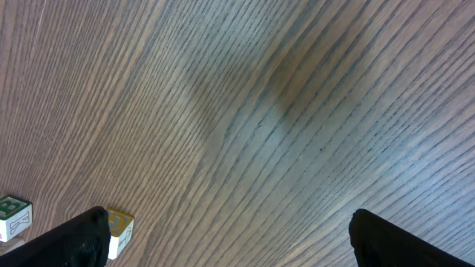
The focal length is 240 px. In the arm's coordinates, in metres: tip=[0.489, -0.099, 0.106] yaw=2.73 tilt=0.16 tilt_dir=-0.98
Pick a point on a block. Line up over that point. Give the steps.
Block: at (15, 207)
Going straight down, the gripper lands at: (253, 130)
Offset right in the image ~ -0.255 m
Offset up in the image ~ -0.099 m
Image right, in the arm's axes = (cos(yaw), sin(yaw)) = (cos(2.73), sin(2.73)) = (-0.916, 0.400)
Image up, in the arm's axes = (-sin(yaw), cos(yaw)) = (-0.400, -0.916)
Move = offset right * image right + offset up * image up = -0.255 * (-0.916, 0.400) + (-0.099) * (-0.400, -0.916) = (0.273, -0.011) m
New position = tip + move = (0.489, -0.099) + (0.273, -0.011) = (0.762, -0.110) m
Distance to move = sqrt(0.273**2 + (-0.011)**2) = 0.273 m
Lined up already (within 0.02 m)? 0.273 >= 0.02, so no
